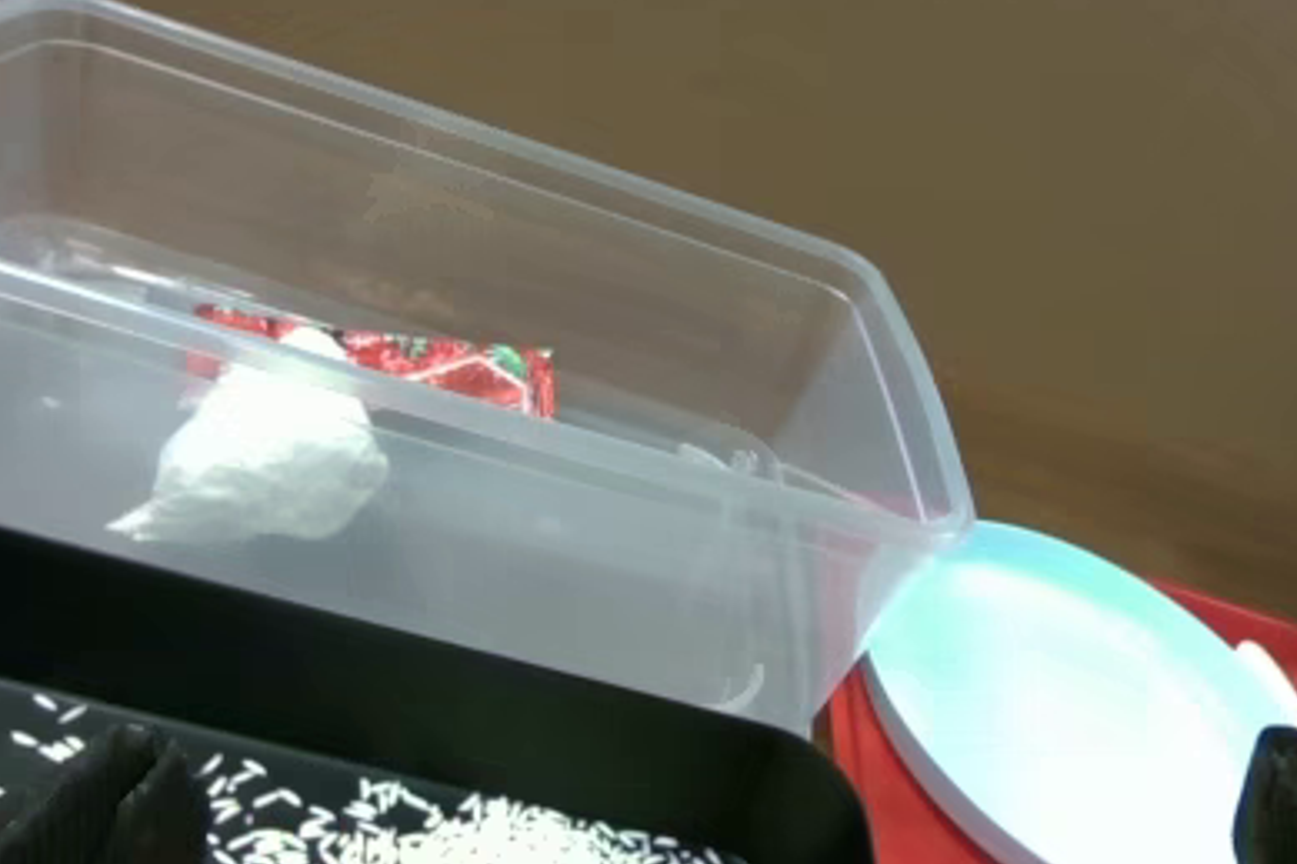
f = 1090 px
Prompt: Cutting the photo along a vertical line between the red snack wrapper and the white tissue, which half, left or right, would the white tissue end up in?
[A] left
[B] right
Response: A

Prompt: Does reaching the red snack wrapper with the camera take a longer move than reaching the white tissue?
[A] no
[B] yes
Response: B

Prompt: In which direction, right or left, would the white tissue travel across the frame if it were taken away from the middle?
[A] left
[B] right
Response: A

